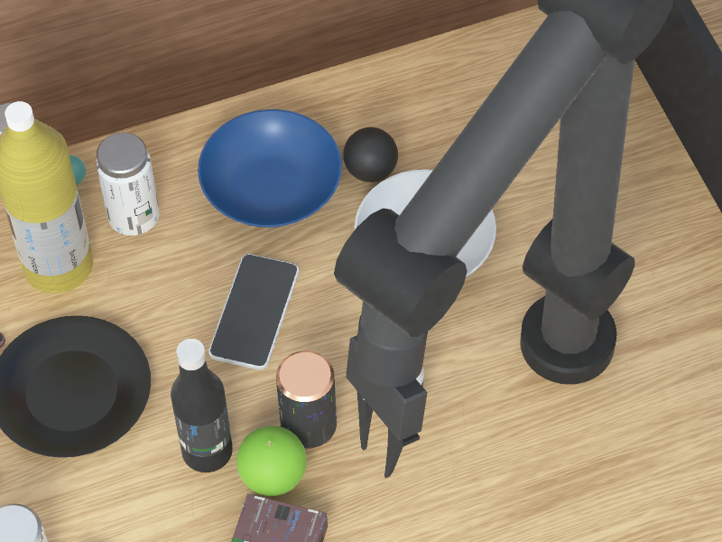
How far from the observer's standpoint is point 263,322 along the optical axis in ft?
7.981

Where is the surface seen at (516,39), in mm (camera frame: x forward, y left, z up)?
(2673, -208, 309)

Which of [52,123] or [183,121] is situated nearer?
[183,121]

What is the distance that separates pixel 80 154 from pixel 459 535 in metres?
0.717

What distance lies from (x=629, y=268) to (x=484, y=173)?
45.1cm

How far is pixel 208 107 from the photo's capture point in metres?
2.619

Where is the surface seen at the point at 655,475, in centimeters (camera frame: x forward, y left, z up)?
(232.5, -34.2, -23.7)

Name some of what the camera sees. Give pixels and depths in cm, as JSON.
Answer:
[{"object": "can", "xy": [307, 397], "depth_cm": 224.8}, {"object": "plate", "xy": [71, 386], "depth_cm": 239.4}]

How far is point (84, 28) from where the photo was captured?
105.98 inches

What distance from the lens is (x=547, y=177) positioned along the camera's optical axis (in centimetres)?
255.3

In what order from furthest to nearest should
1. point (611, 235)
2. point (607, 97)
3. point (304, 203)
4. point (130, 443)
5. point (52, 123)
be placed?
point (52, 123) > point (304, 203) > point (130, 443) > point (611, 235) > point (607, 97)

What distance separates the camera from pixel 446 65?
265.1cm

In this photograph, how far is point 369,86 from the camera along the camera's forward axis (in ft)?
8.643

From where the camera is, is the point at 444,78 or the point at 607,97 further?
the point at 444,78

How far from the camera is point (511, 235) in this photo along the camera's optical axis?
98.66 inches

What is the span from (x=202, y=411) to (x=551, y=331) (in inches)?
16.90

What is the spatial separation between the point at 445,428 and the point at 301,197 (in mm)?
372

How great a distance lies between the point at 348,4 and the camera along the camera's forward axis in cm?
285.3
